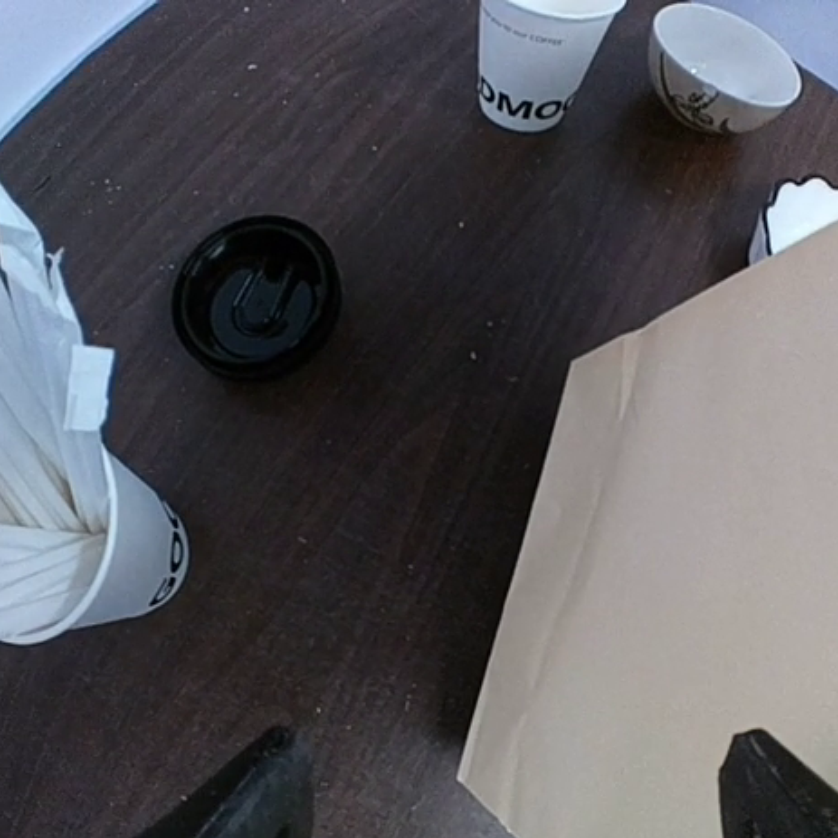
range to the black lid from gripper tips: 29cm
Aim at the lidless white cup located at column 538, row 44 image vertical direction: up
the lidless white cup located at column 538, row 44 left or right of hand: right
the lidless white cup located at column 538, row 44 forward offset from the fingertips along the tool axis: 30cm
